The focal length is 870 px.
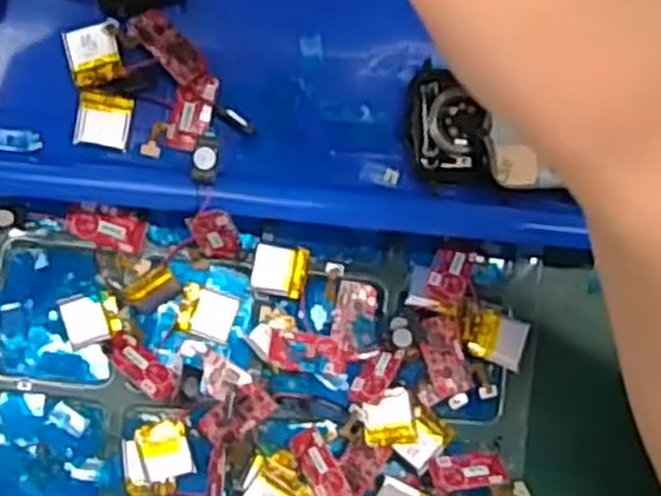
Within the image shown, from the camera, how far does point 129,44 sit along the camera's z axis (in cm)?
31.3

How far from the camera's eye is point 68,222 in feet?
1.020

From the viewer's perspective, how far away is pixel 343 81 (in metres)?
0.332

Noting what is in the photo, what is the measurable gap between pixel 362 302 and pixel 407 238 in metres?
0.030

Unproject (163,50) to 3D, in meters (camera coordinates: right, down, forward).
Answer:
(-0.059, -0.069, 0.313)

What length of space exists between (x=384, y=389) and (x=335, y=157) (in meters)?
0.088

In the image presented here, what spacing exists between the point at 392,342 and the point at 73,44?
157 mm

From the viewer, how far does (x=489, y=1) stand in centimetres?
17.7

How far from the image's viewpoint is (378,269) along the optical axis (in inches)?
13.24

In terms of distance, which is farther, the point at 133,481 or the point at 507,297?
the point at 507,297

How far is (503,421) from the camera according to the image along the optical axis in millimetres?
333

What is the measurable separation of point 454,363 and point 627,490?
89 millimetres

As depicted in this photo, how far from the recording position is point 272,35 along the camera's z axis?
1.085 feet

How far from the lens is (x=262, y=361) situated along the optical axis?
1.055ft

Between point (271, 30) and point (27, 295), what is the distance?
133mm

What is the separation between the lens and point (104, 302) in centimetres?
31.4

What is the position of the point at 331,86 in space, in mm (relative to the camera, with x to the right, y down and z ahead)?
(0, -59, 332)

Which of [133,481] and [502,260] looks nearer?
[133,481]

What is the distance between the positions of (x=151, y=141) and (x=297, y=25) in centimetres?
6.9

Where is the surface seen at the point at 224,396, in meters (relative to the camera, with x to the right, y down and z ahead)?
(-0.039, 0.054, 0.315)
